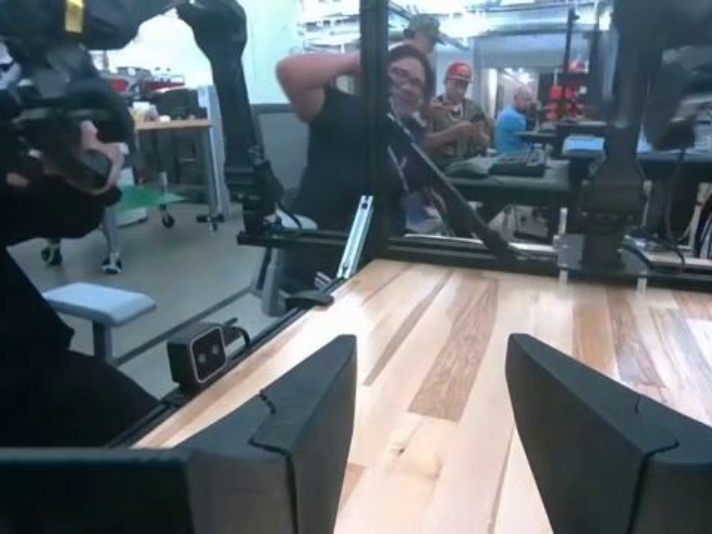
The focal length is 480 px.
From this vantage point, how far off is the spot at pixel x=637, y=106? 23 inches.
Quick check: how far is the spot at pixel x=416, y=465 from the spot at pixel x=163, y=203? 138 inches.
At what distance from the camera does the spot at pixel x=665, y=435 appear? 2 inches.
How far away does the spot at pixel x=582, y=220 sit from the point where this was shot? 26 inches.
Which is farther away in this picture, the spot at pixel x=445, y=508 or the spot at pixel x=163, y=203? The spot at pixel x=163, y=203.
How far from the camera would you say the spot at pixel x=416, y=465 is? 13 inches.
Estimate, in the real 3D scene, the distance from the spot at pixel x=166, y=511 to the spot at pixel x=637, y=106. 27 inches.
